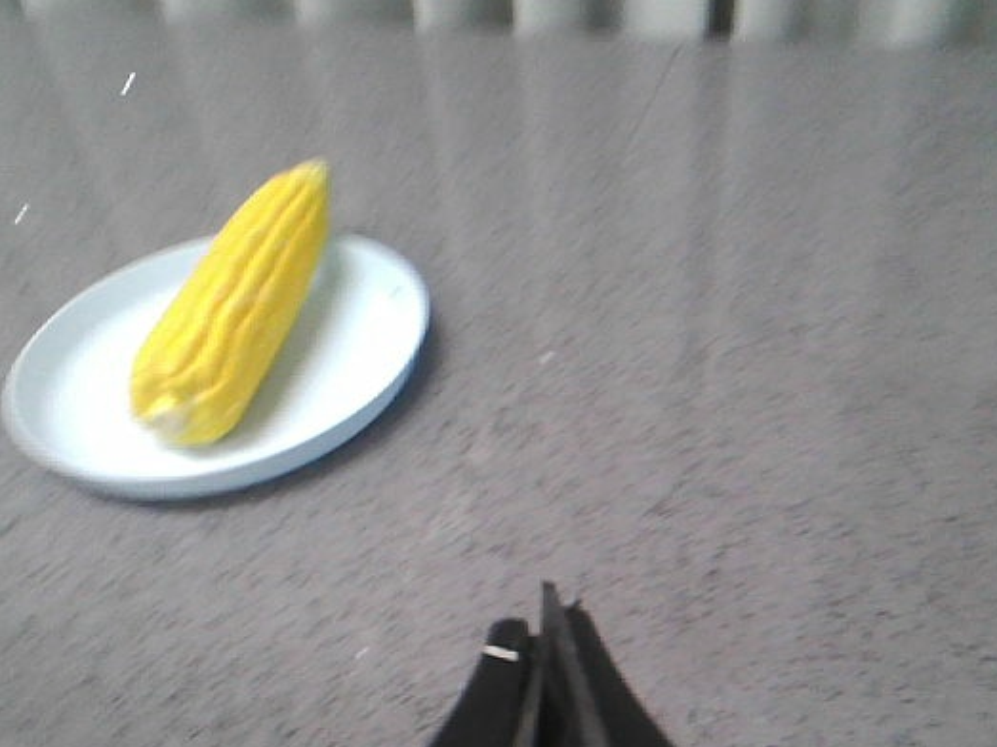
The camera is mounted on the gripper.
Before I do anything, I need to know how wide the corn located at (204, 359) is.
Something like 4.6 cm.
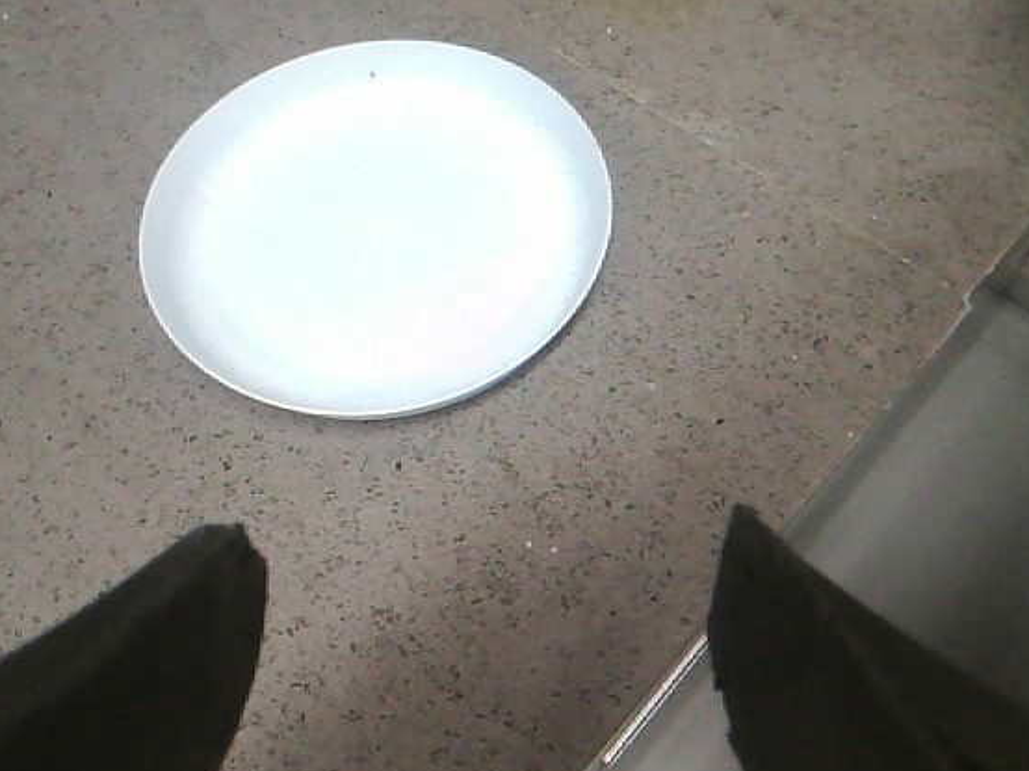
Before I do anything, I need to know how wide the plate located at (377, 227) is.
Something like 18.3 cm.
